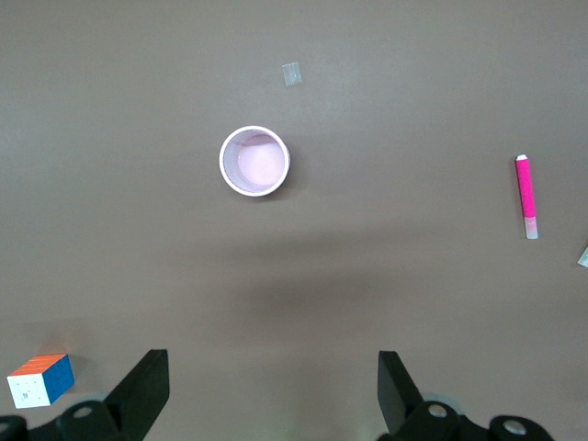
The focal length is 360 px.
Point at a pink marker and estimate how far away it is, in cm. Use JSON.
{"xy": [524, 167], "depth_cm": 53.2}
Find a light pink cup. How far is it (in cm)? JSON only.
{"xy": [254, 160], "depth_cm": 54.7}
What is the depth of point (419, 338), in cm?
60.0
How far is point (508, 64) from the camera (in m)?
0.511
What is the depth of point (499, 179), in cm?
54.4
